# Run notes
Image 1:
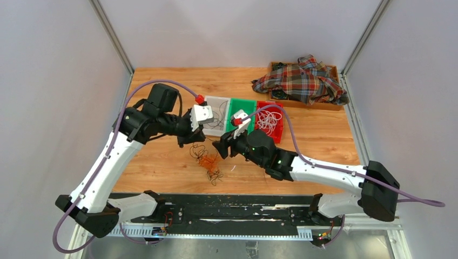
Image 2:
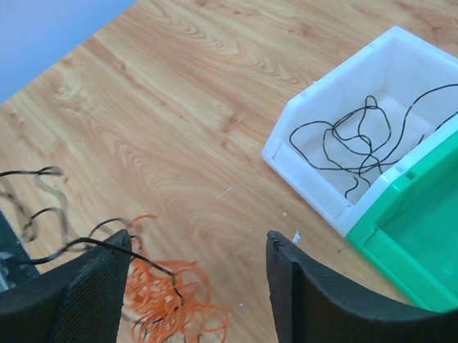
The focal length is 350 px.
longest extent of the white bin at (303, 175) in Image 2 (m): 0.19
